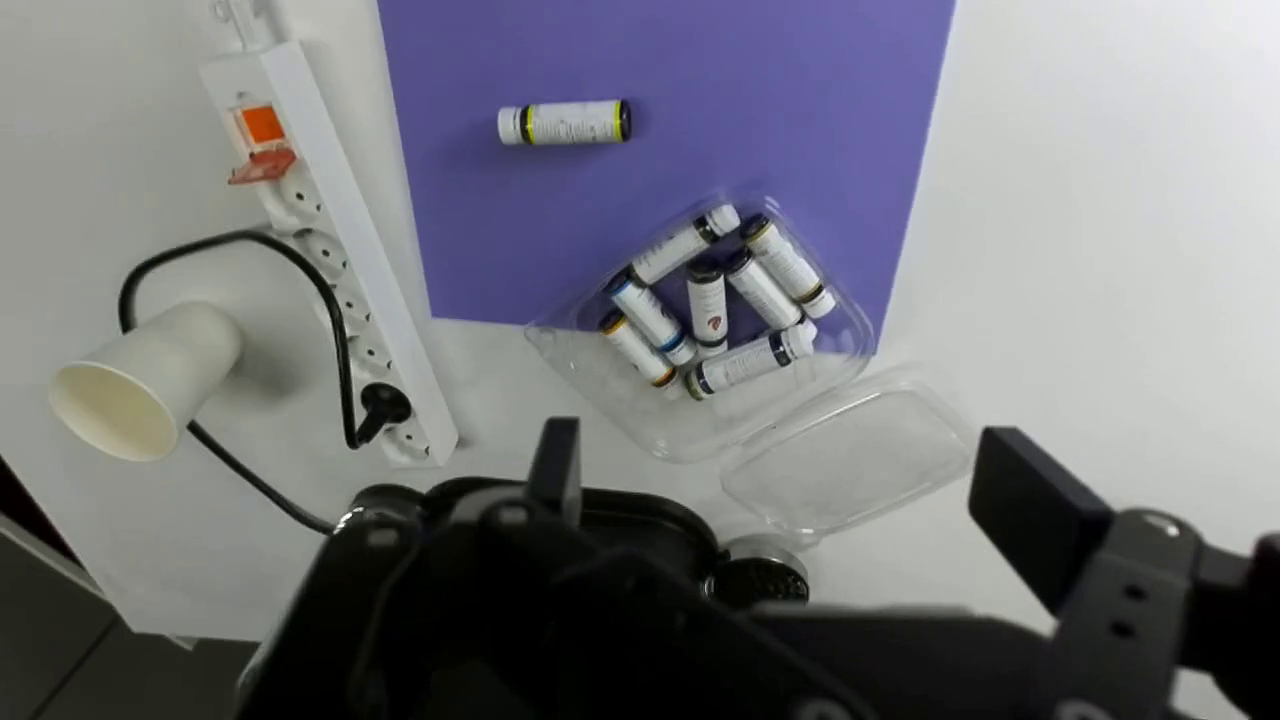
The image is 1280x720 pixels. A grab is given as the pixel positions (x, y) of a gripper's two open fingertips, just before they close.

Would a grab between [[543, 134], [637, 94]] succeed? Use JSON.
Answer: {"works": false, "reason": "finger_hits_object"}

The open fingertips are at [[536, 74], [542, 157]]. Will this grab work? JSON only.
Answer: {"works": true}

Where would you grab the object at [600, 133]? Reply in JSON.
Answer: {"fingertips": [[563, 79], [573, 150]]}

